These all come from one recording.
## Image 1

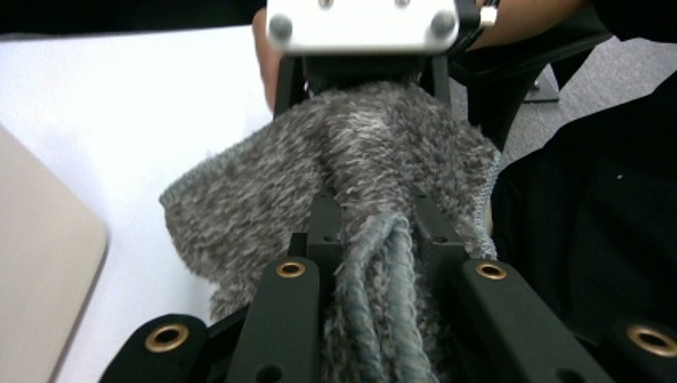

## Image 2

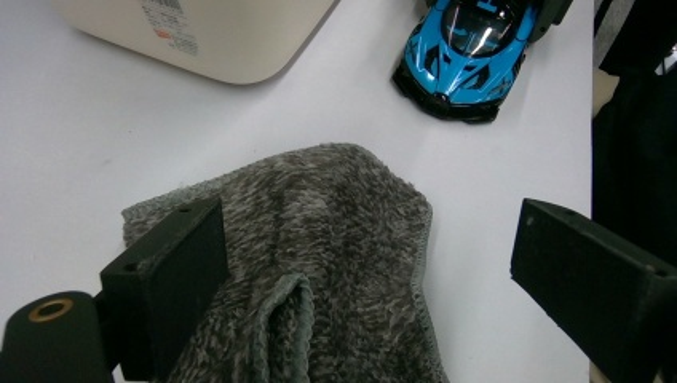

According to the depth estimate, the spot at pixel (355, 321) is 12.5 centimeters from the camera.
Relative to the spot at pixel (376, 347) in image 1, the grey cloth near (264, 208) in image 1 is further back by 3.5 centimeters.
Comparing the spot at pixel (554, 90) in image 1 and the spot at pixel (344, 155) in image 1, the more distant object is the spot at pixel (554, 90) in image 1.
